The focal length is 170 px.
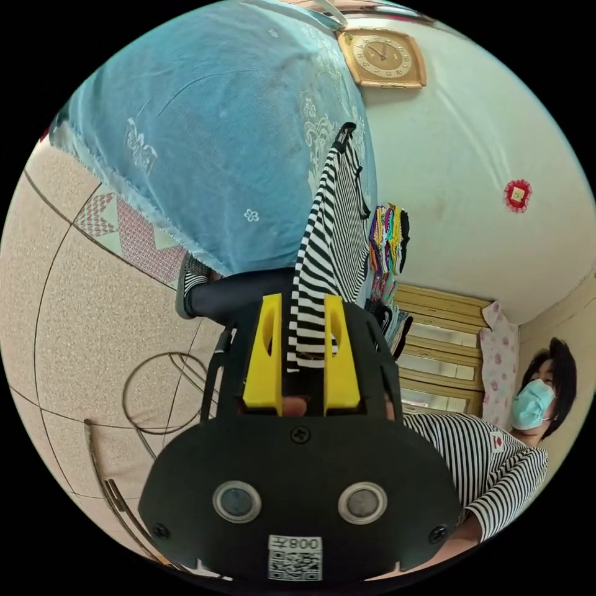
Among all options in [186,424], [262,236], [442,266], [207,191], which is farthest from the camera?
[442,266]

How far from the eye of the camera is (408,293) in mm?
2196

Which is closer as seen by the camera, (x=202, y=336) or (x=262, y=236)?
(x=262, y=236)

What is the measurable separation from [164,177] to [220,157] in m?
0.13

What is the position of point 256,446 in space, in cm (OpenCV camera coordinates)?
(-1.4, 4.6, 4.3)

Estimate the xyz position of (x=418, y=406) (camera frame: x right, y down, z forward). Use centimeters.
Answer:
(152.4, 132.7, 168.1)

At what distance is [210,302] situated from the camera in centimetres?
49.1

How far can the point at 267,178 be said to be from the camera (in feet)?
0.66

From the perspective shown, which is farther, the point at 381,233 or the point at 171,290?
the point at 381,233

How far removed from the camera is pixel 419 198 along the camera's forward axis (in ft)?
3.59

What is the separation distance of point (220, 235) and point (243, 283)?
13.8 centimetres

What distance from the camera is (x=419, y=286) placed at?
2.21 metres

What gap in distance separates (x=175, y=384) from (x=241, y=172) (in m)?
1.01

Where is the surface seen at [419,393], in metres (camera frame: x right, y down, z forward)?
(1.556, 1.180, 1.749)

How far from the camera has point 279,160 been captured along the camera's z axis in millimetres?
195

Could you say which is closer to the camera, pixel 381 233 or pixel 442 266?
pixel 381 233

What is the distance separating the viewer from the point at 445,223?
45.66 inches

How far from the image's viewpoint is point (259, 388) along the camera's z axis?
6.6cm

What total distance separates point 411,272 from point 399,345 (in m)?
1.18

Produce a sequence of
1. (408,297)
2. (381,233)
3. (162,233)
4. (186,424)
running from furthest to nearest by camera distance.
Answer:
(408,297) → (381,233) → (186,424) → (162,233)

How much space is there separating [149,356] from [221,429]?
0.88 metres

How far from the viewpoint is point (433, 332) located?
1929mm

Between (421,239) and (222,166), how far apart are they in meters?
1.96
